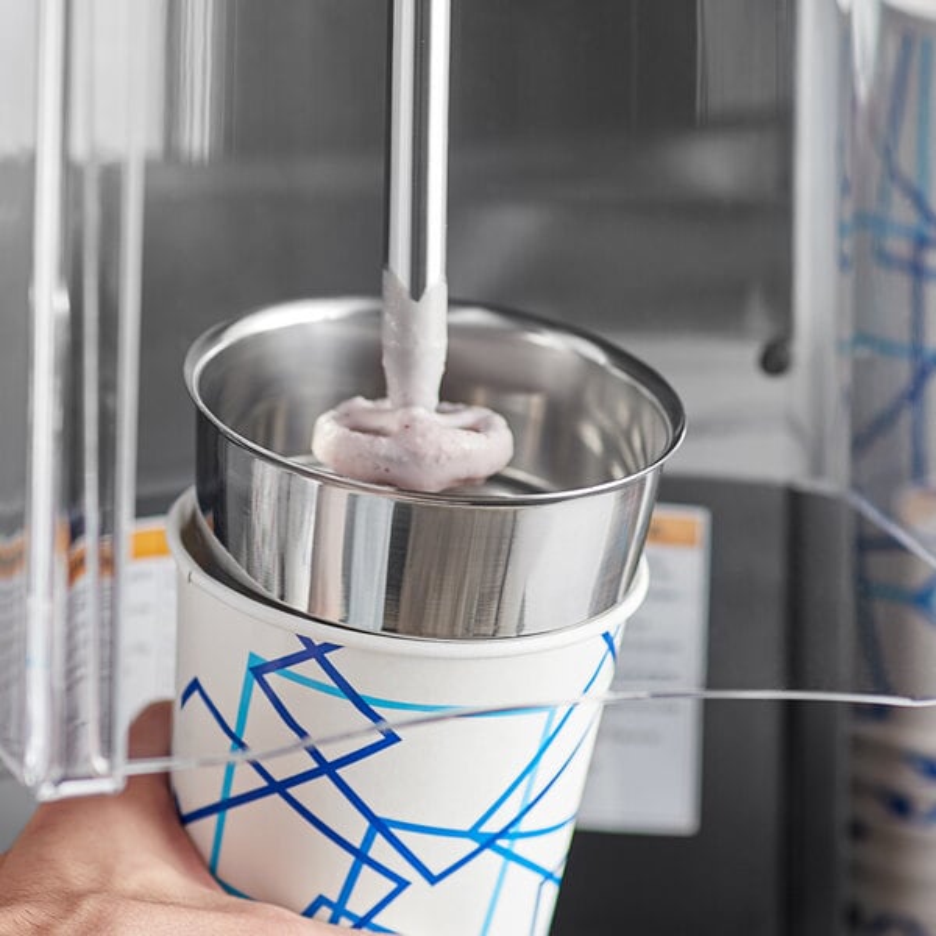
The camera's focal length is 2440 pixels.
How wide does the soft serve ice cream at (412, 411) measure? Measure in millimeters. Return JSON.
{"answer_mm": 35}
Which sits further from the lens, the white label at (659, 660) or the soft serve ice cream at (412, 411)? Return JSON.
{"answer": "white label"}
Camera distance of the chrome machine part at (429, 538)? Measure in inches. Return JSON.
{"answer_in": 17.1}
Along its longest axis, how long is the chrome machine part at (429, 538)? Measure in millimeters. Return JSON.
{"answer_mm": 85}
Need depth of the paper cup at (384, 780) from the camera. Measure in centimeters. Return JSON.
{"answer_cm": 45.7}
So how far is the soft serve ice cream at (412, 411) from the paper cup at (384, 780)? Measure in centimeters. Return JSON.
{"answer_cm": 7.0}
